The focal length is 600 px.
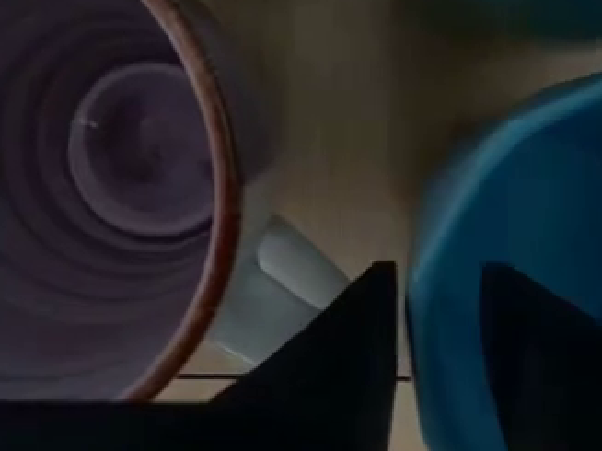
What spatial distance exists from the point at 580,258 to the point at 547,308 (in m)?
0.10

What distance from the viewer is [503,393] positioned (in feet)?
0.29

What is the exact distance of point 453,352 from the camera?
3.70 inches

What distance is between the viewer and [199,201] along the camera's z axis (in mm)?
179

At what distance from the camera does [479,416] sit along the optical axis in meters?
0.10

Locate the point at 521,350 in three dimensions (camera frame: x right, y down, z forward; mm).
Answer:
(30, 17, 79)

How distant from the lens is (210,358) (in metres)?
0.20

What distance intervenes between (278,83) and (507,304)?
118 mm

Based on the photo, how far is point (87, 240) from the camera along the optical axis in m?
0.17

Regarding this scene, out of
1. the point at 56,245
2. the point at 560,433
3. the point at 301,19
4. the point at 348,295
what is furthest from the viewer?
the point at 301,19

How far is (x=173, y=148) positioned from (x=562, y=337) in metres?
0.13

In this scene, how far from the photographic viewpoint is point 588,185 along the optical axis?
0.520 ft

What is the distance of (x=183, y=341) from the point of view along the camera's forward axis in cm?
9.2

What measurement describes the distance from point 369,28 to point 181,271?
90 mm

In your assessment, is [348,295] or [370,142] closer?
[348,295]

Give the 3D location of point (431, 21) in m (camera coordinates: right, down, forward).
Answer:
(0.040, -0.063, 0.176)

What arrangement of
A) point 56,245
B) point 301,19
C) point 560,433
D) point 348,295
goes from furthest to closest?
point 301,19
point 56,245
point 348,295
point 560,433

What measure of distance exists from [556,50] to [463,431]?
0.425 ft

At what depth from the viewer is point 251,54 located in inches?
7.21

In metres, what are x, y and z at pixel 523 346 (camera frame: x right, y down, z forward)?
(0.030, 0.017, 0.078)

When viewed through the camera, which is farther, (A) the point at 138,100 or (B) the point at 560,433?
(A) the point at 138,100

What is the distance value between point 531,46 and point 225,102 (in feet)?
0.42

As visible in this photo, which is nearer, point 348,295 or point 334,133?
point 348,295
